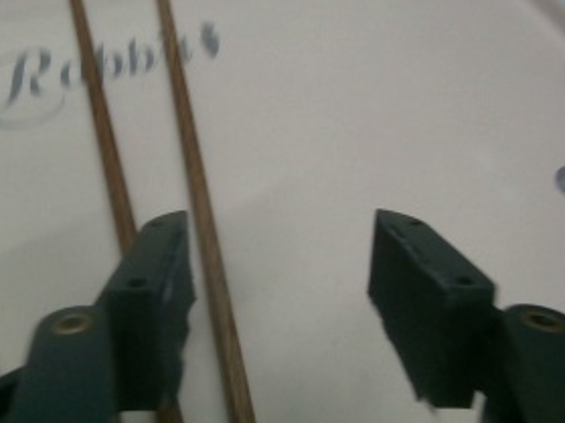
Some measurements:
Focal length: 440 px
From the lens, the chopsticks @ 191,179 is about 15.1 cm away.
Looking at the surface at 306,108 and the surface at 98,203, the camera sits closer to the surface at 98,203.
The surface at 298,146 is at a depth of 17.7 cm.
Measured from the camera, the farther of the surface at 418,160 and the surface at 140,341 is the surface at 418,160.
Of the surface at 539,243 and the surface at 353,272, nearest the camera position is the surface at 353,272.
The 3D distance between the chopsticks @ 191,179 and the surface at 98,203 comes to 3.3 cm.
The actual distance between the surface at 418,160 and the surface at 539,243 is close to 6.4 cm.
